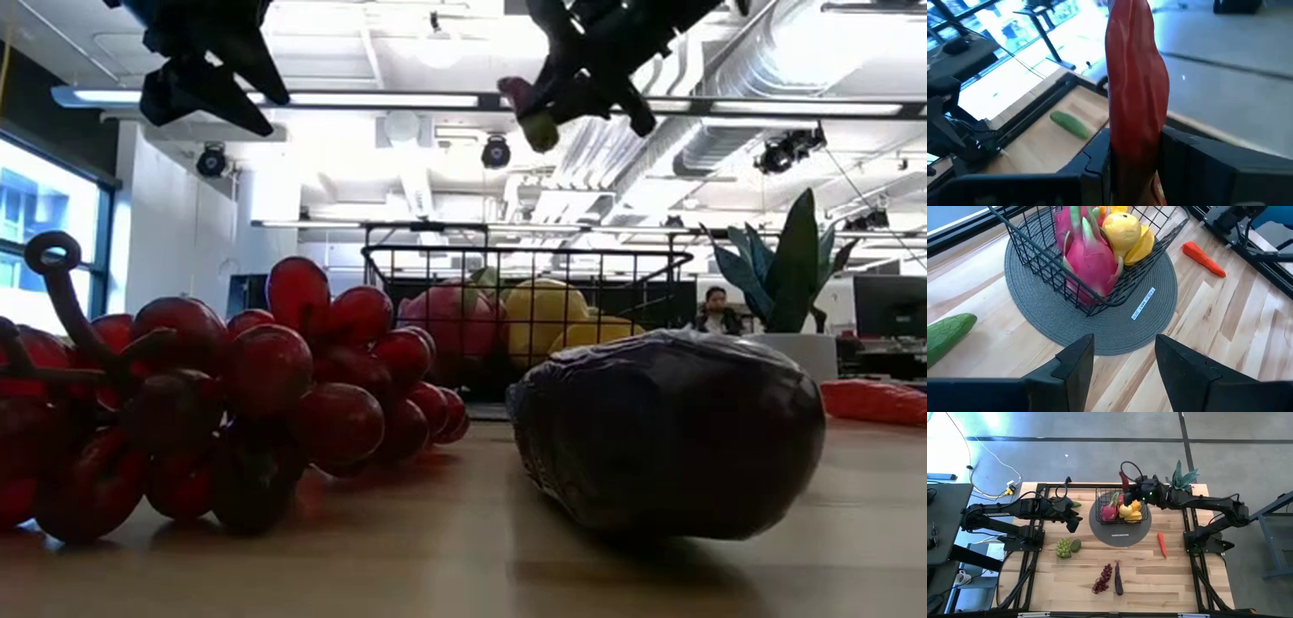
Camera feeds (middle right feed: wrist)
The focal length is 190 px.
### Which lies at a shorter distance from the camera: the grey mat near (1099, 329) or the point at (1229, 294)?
The grey mat near (1099, 329).

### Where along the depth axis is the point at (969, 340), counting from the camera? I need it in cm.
About 27.1 cm.

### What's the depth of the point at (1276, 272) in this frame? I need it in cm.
About 56.4 cm.

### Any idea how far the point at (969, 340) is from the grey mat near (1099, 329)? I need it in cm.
About 19.9 cm.

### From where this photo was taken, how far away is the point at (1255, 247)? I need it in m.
About 0.581 m.

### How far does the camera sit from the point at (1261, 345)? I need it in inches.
About 17.8 in.

